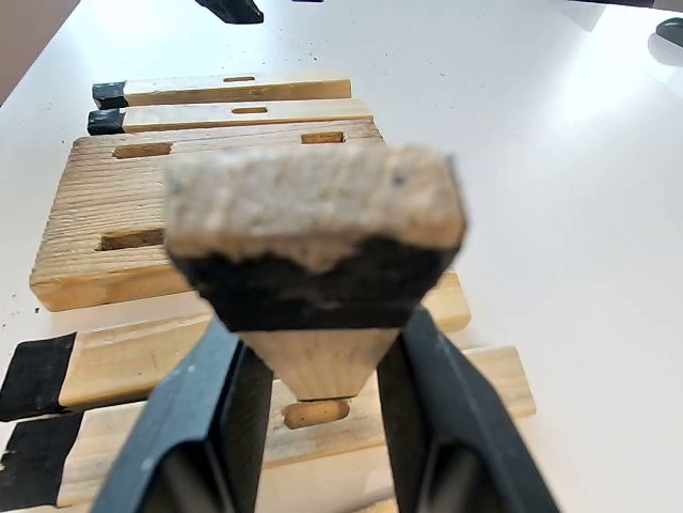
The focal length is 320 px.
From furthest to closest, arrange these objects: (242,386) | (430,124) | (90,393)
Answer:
1. (430,124)
2. (90,393)
3. (242,386)

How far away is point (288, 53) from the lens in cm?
38.7

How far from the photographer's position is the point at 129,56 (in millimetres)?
361

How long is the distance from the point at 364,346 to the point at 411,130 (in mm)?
297

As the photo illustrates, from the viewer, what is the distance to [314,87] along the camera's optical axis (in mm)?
302

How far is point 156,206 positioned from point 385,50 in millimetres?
362

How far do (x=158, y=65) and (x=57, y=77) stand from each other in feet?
0.328

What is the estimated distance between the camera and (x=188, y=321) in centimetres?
15.8

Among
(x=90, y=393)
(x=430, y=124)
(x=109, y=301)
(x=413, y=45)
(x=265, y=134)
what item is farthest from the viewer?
(x=413, y=45)

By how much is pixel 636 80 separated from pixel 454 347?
576 mm

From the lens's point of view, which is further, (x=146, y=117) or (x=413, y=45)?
(x=413, y=45)

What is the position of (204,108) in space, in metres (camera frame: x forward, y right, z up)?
(0.262, -0.106, 0.134)

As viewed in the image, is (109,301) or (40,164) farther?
(40,164)

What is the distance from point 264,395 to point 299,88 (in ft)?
0.976

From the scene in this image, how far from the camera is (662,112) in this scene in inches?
14.73

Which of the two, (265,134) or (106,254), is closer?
(106,254)

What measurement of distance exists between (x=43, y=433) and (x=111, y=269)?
7.8 cm

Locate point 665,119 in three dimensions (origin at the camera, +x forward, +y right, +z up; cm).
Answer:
(36.6, 38.1, 18.0)

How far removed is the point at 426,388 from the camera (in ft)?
0.199

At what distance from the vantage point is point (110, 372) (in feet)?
0.472

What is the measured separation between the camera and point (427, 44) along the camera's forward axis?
42.7 cm

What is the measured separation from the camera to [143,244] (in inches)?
7.23

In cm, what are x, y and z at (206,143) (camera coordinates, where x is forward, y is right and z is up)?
(23.3, -9.3, 9.4)
